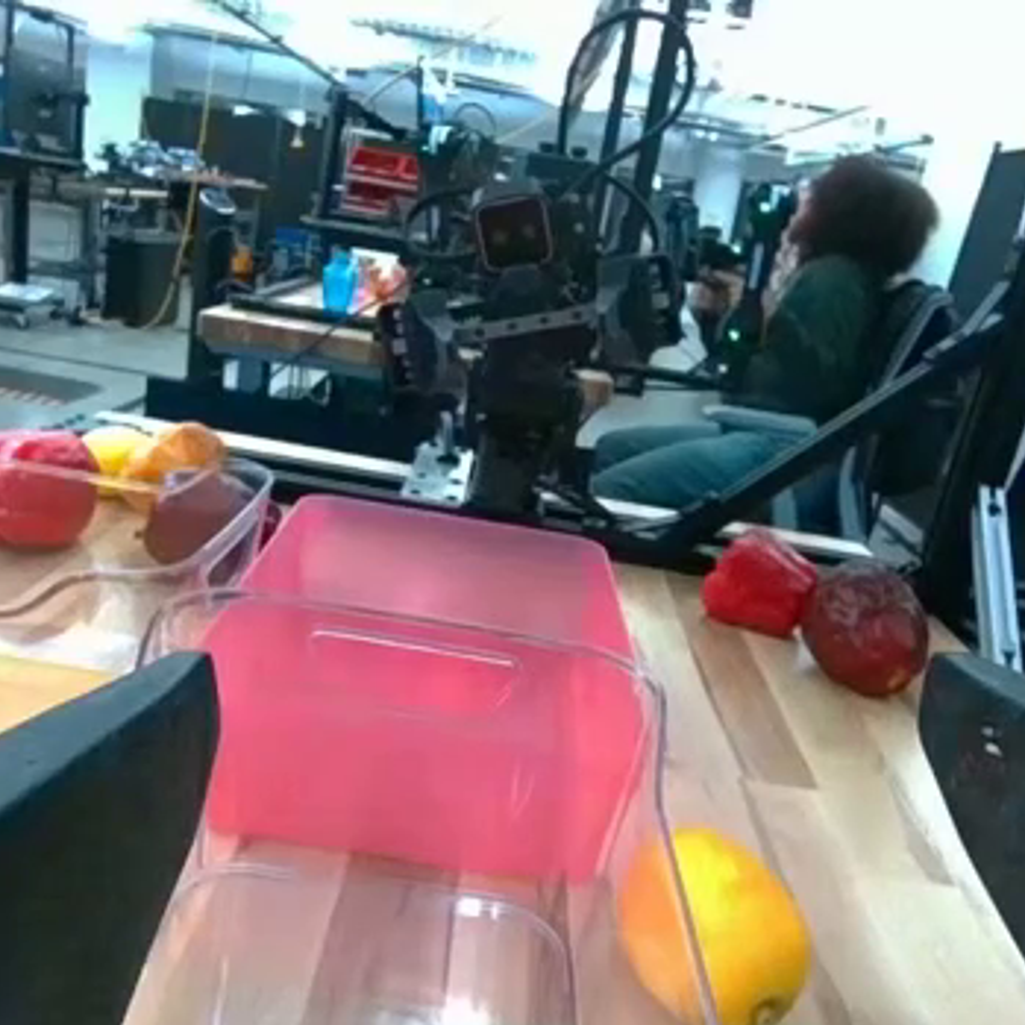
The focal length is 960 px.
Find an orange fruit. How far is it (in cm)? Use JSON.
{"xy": [183, 450], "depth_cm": 68.0}
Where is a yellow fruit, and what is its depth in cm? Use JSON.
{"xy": [744, 914], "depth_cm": 31.0}
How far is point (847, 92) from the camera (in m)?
4.649
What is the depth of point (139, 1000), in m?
0.296
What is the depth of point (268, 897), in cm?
34.6
